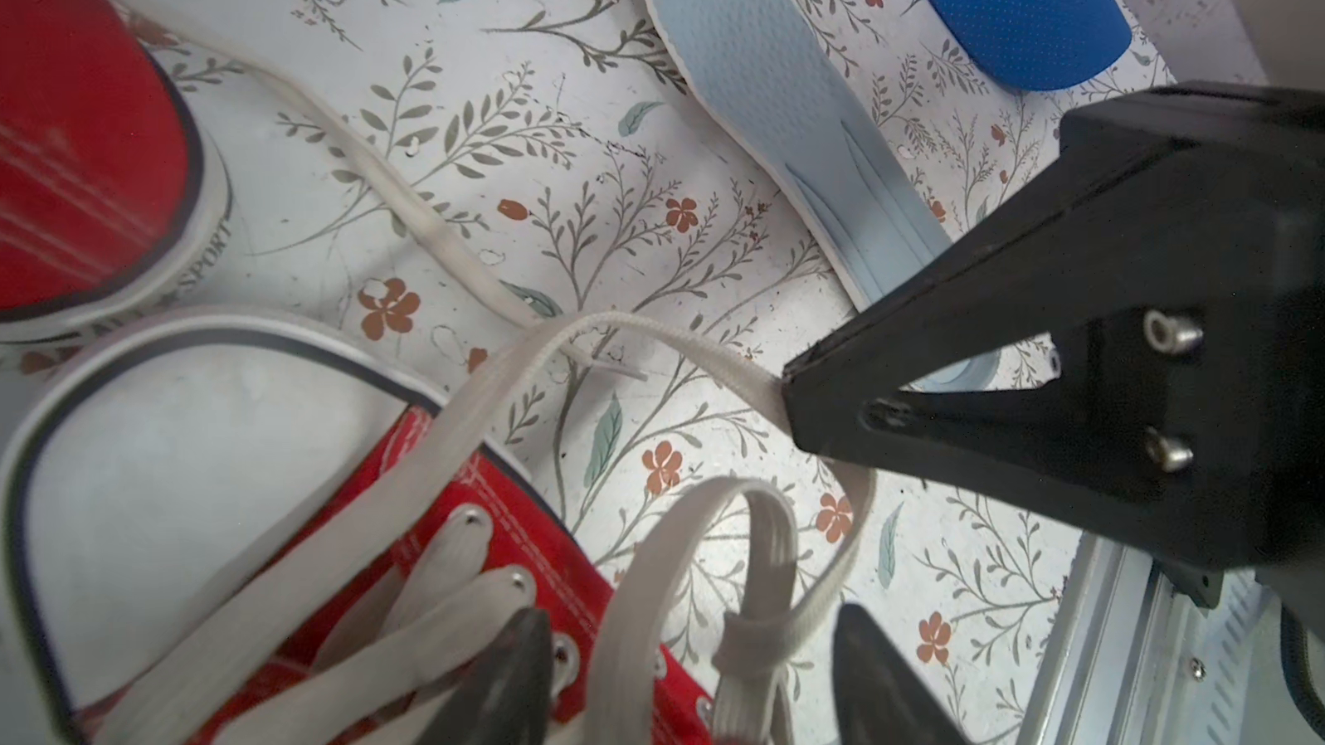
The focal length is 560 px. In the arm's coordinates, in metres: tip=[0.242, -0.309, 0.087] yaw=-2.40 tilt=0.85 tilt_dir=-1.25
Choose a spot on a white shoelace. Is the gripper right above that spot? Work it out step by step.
White shoelace: at (170, 702)
Spot straight below the gripper: (597, 577)
Gap right in the picture ~ -0.082 m
Gap up in the picture ~ -0.011 m
Picture right, in the arm's axes = (cos(yaw), sin(yaw)) = (cos(-2.40), sin(-2.40)) = (-0.737, -0.675)
Picture up, in the arm's axes = (-sin(yaw), cos(yaw)) = (0.675, -0.737)
Move = gap right * picture right + gap up * picture up = -0.082 * (-0.737, -0.675) + (-0.011) * (0.675, -0.737) = (0.053, 0.063) m
New position = tip + move = (0.242, -0.309) + (0.053, 0.063) = (0.295, -0.246) m
Distance to move = sqrt(0.053**2 + 0.063**2) = 0.082 m
Lined up (within 0.02 m)? 0.082 >= 0.02, so no
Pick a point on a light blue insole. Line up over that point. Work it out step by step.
Light blue insole: at (739, 38)
Spot straight below the gripper: (597, 577)
Gap right in the picture ~ 0.048 m
Gap up in the picture ~ 0.189 m
Picture right, in the arm's axes = (cos(yaw), sin(yaw)) = (cos(-2.40), sin(-2.40)) = (-0.737, -0.675)
Picture up, in the arm's axes = (-sin(yaw), cos(yaw)) = (0.675, -0.737)
Move = gap right * picture right + gap up * picture up = 0.048 * (-0.737, -0.675) + 0.189 * (0.675, -0.737) = (0.092, -0.172) m
New position = tip + move = (0.242, -0.309) + (0.092, -0.172) = (0.334, -0.481) m
Distance to move = sqrt(0.092**2 + (-0.172)**2) = 0.195 m
Lined up before moving (within 0.02 m)? 0.195 >= 0.02, so no
